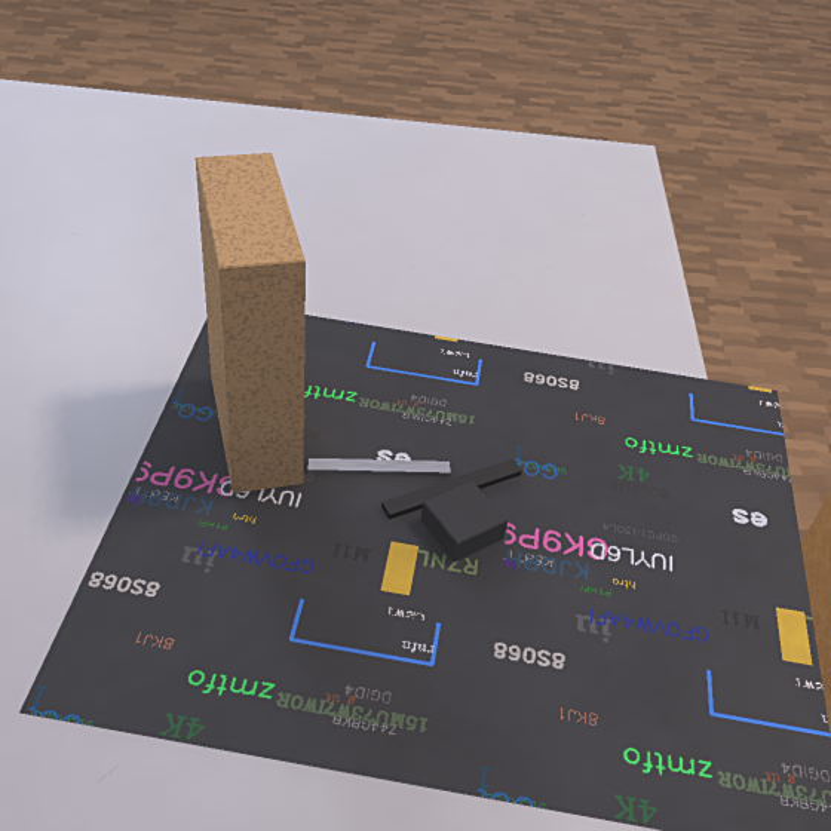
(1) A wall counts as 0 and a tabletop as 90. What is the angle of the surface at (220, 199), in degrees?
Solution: roughly 90°
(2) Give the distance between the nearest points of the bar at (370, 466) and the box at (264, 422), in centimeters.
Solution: roughly 0.5cm
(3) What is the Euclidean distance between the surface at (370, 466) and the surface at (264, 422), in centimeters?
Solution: roughly 8.4cm
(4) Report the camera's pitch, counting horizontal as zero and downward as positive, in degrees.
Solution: roughly 44°
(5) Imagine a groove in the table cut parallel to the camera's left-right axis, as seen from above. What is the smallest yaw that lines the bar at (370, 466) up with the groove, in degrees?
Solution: roughly 3°
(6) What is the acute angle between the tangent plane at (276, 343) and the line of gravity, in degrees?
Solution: roughly 0°
